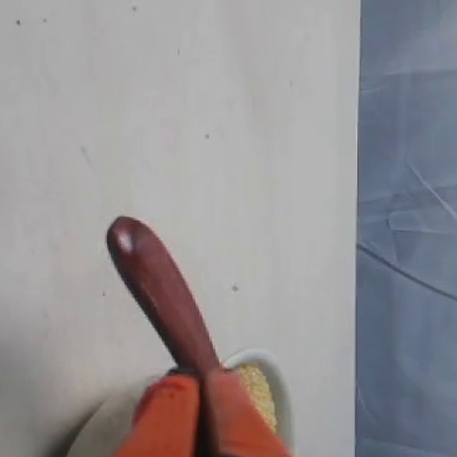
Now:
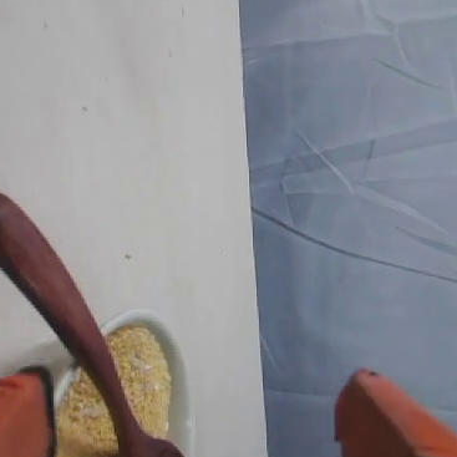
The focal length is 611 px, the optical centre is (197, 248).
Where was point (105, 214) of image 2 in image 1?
[219, 244]
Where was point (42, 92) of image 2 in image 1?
[172, 119]
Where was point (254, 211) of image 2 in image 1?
[359, 247]
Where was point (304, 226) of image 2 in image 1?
[409, 264]
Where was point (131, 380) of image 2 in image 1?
hidden
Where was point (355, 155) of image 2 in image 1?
out of view
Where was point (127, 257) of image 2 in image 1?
[235, 288]
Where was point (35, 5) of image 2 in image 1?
[173, 33]
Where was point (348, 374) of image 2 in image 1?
[447, 427]
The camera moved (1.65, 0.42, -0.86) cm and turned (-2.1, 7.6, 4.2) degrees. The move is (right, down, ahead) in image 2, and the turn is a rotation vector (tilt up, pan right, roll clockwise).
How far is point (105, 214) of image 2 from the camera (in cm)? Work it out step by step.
Same point in image 1: (219, 244)
Lens distortion: small
With the camera's turn undone = (219, 244) rotated by (2.1, -7.6, -4.2) degrees = (137, 223)
Parallax in x = 137 − 105 = 32 px
Pixels from centre = 137 − 197 = -60 px
Depth = (focal length × move right − pixels from centre × move ahead) ÷ parallax = (611 × 1.65 − (-60) × (-0.86)) ÷ 32 = (1008.15 − 51.6) ÷ 32 = 956.55 ÷ 32 = 29.9 cm
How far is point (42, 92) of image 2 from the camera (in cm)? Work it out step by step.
Same point in image 1: (172, 119)
Lens distortion: small
With the camera's turn undone = (172, 119) rotated by (2.1, -7.6, -4.2) degrees = (79, 98)
Parallax in x = 79 − 42 = 37 px
Pixels from centre = 79 − 197 = -118 px
Depth = (focal length × move right − pixels from centre × move ahead) ÷ parallax = (611 × 1.65 − (-118) × (-0.86)) ÷ 37 = (1008.15 − 101.48) ÷ 37 = 906.67 ÷ 37 = 24.5 cm
